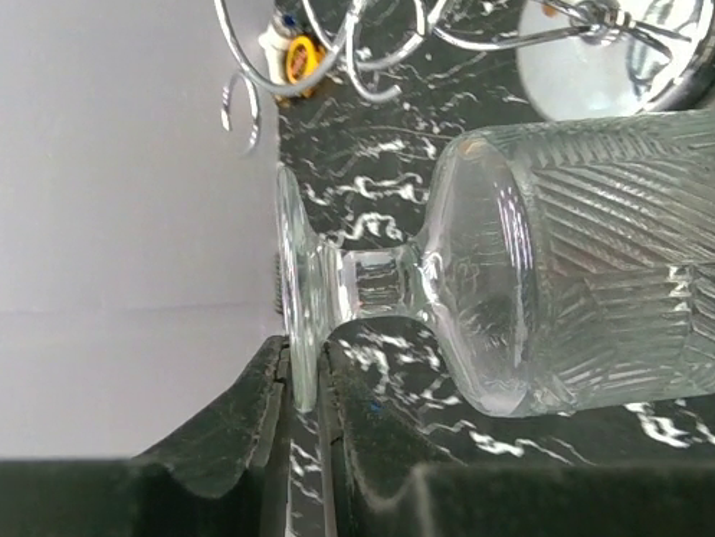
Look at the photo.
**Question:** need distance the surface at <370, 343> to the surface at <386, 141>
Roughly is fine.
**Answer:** 21 cm

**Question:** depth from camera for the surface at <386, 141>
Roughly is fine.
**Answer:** 62 cm

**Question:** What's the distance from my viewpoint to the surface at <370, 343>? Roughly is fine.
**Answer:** 65 cm

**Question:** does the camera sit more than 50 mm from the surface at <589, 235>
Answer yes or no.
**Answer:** yes

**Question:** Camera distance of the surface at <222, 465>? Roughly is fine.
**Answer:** 7 cm

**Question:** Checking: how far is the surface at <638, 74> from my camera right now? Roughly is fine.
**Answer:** 40 cm

